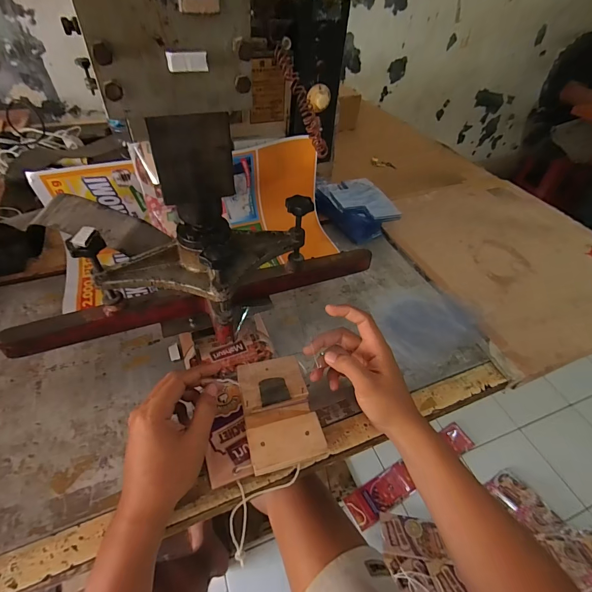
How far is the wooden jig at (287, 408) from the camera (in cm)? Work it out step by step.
Edges: (265, 360), (293, 467)
Physical span: about 12.9 cm
Span in pixels = sqrt((293 - 265)^2 + (467 - 360)^2) = 111 px
Focal length: about 340 px
Distance from the camera = focal length * physical span / span in pixels = 340 * 12.9 / 111 = 39.5 cm
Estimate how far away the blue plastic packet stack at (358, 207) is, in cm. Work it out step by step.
Edges: (317, 182), (378, 236)
Physical span: about 17.3 cm
Span in pixels = sqrt((378 - 317)^2 + (236 - 182)^2) = 81 px
Distance from the camera = focal length * physical span / span in pixels = 340 * 17.3 / 81 = 72.6 cm
